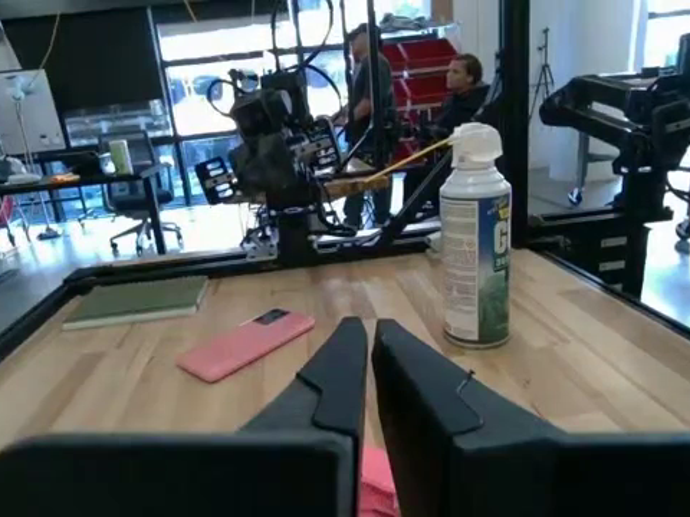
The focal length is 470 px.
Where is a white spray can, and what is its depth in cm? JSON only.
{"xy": [475, 246], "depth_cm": 43.0}
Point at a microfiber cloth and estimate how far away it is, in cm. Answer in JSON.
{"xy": [373, 486], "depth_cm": 27.0}
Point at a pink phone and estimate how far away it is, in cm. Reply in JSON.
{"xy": [249, 345], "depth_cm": 51.8}
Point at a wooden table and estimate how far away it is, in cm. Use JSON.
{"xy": [585, 358], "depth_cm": 42.0}
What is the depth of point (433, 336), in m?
0.490
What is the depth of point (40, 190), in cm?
334.1
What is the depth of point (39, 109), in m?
3.928
